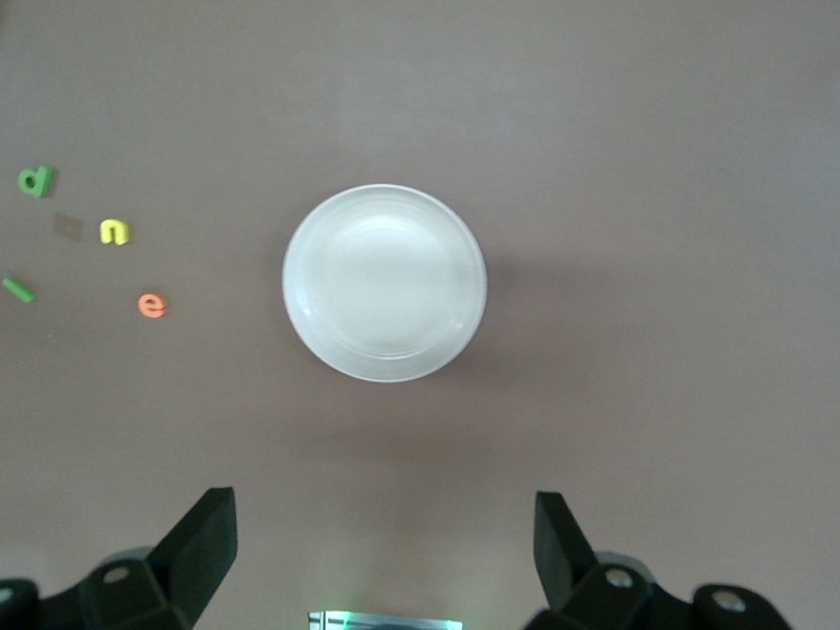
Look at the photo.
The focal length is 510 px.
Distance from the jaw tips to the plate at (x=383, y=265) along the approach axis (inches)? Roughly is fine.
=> 14 inches
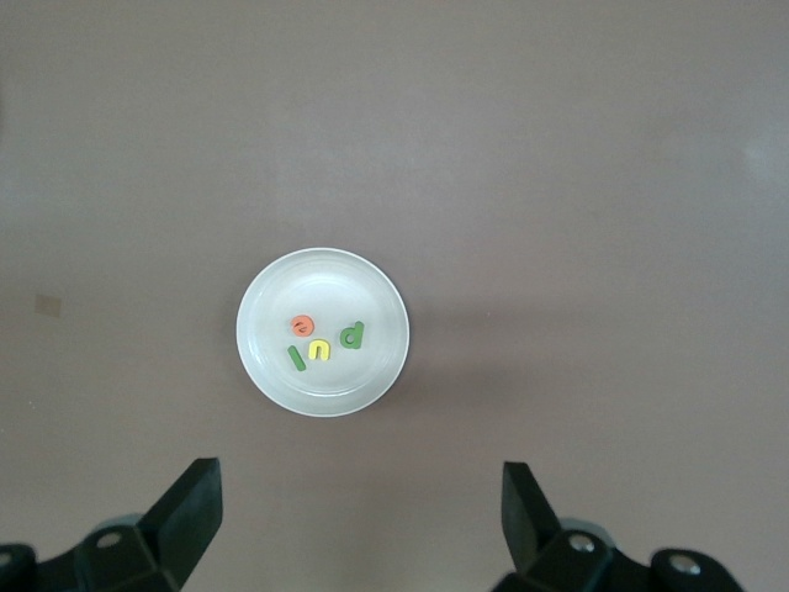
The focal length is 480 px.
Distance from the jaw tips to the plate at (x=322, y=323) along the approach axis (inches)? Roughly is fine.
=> 16 inches
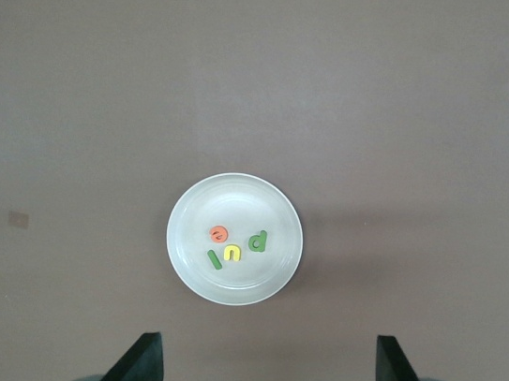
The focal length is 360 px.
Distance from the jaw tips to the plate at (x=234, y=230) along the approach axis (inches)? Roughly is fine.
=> 15 inches
